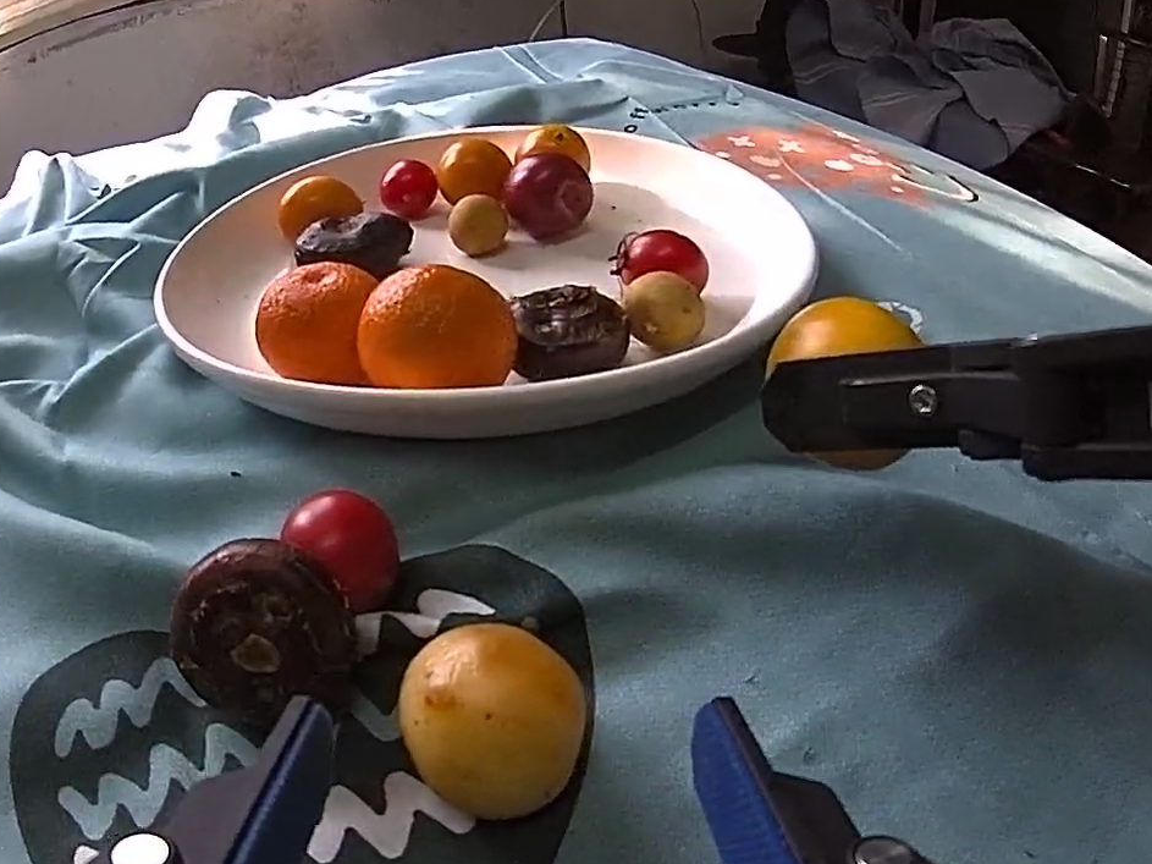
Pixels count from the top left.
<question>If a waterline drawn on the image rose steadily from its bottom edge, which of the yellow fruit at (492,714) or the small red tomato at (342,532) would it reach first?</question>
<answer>the yellow fruit</answer>
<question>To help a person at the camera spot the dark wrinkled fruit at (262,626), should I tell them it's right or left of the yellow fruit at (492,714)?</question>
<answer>left</answer>
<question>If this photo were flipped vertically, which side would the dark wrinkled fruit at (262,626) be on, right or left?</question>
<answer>left</answer>
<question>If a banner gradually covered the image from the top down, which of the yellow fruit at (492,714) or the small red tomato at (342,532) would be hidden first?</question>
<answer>the small red tomato</answer>
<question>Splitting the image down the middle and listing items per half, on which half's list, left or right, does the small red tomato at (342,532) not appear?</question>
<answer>right</answer>
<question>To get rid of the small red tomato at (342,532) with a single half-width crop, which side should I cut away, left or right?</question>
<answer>left</answer>
